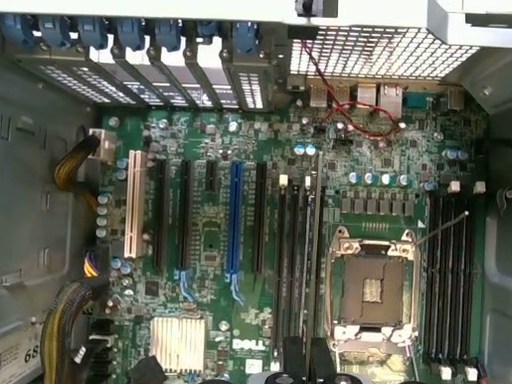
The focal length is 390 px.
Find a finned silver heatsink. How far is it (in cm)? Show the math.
Location: (177, 345)
Edge pixels: (177, 316), (177, 372)
Apparent span = 372 - 316 = 56 px
Physical span ≈ 4.5 cm
Depth = focal length × physical span / apparent span = 390 × 4.5 / 56 = 31.3 cm
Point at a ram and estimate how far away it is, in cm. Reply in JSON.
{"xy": [311, 248], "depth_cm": 32.3}
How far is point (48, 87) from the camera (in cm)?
26.2
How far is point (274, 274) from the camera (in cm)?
32.4
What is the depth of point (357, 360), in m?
0.324
